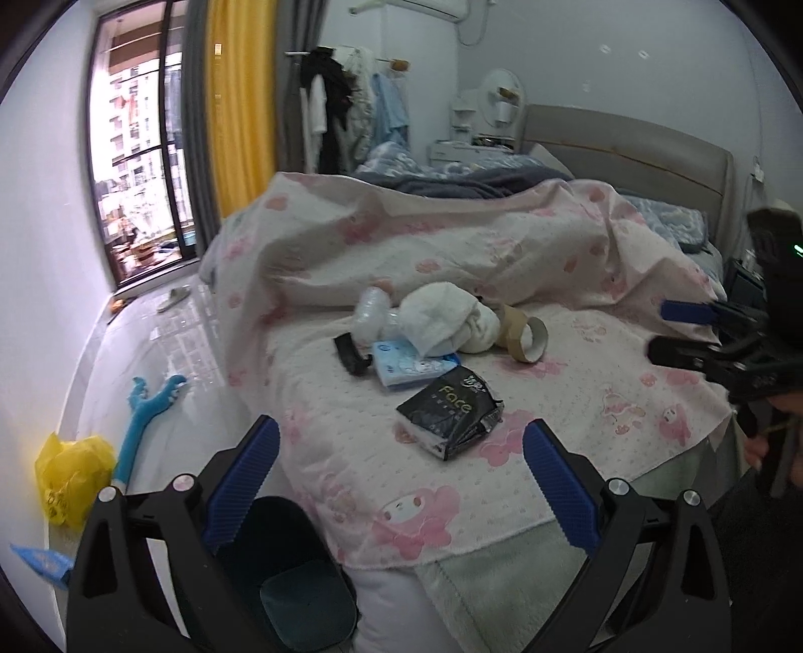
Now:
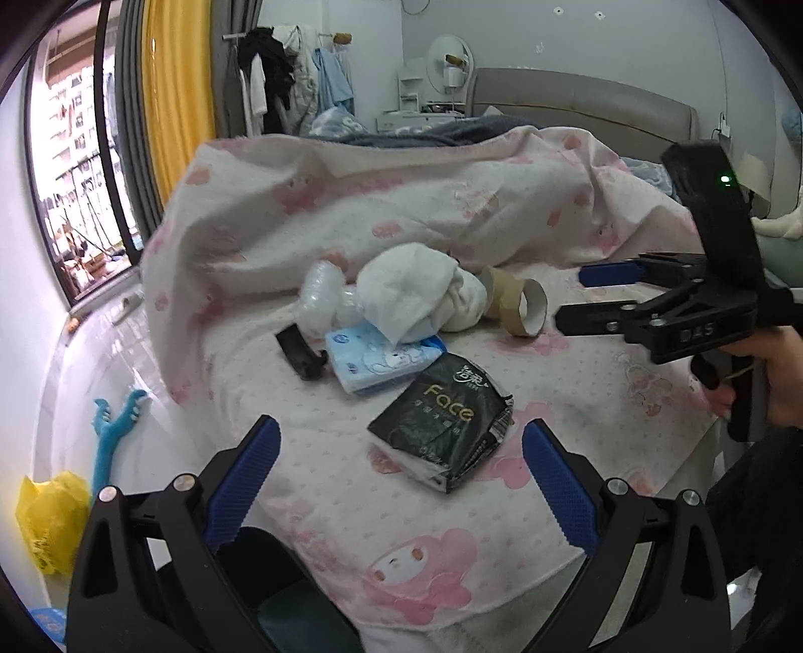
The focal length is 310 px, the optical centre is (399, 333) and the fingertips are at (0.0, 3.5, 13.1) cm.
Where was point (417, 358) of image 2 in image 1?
[438, 367]
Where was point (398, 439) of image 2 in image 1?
[416, 417]
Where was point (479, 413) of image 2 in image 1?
[475, 408]
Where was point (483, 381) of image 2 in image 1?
[482, 387]
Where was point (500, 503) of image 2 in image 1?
[481, 473]
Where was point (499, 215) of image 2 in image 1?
[520, 261]
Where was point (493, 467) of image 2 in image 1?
[481, 449]
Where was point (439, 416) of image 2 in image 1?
[446, 406]
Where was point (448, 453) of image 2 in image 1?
[449, 431]
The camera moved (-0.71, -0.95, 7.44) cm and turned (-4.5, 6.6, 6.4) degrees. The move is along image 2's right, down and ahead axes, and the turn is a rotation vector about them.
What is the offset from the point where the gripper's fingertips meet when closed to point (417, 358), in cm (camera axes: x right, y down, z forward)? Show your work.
Match in image 1: (438, 367)
Lens distortion: small
With the camera's turn undone = (438, 367) rotated by (4.5, -6.6, -6.4) degrees = (404, 340)
Shift in y = 340 - 358 = -18 px
Pixels from centre = 340 - 333 = 7 px
Depth = (focal length × move down - pixels from centre × move ahead) / shift = (310 × (-0.95) - 7 × 7.44) / (-18) = (-294.5 - 52.08) / (-18) = -346.58 / (-18) = 19.3 cm
Right of the camera = (x - centre x) × depth / focal length = (417 - 399) × 19.3 / 310 = 1.1 cm
Down from the camera = (y - centre y) × depth / focal length = (358 - 333) × 19.3 / 310 = 1.6 cm
Offset = (right, down, depth) - fingertips = (1.1, 1.6, 19.3) - (0.0, 3.5, 13.1) = (1.1, -1.9, 6.2) cm
Between the fingers? no
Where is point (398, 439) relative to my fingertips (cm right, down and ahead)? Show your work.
Match in image 1: (416, 417)
Lens distortion: small
With the camera's turn undone = (416, 417) rotated by (4.5, -6.6, -6.4) degrees = (388, 391)
Shift in y = 391 - 439 = -48 px
Pixels from centre = 391 - 333 = 58 px
Depth = (focal length × move down - pixels from centre × move ahead) / shift = (310 × (-0.95) - 58 × 7.44) / (-48) = (-294.5 - 431.52) / (-48) = -726.02 / (-48) = 15.1 cm
Right of the camera ≈ -0.1 cm
Down from the camera ≈ 5.4 cm
Offset = (right, down, depth) - fingertips = (-0.1, 5.4, 15.1) - (0.0, 3.5, 13.1) = (-0.1, 1.9, 2.0) cm
Between the fingers? no
